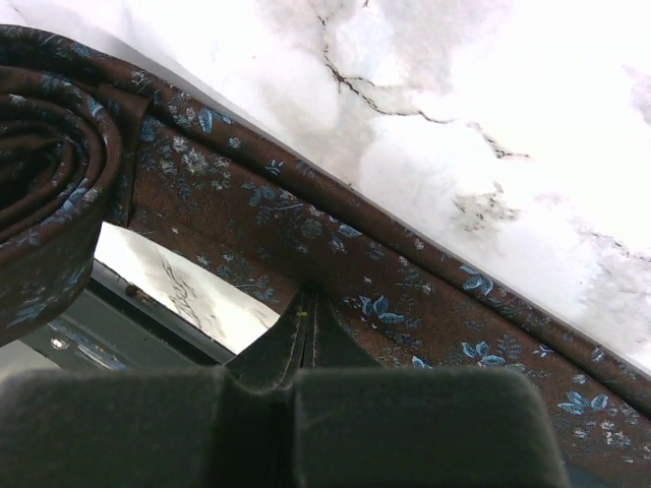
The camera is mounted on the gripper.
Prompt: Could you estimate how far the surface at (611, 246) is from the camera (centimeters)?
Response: Around 10.1 centimeters

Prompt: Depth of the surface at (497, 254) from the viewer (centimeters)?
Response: Around 11.4 centimeters

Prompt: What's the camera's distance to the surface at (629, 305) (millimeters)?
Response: Around 109 millimeters

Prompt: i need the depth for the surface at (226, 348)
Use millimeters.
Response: Around 211 millimeters

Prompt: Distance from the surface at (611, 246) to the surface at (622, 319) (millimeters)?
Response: Around 26 millimeters

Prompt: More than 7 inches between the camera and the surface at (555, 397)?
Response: No

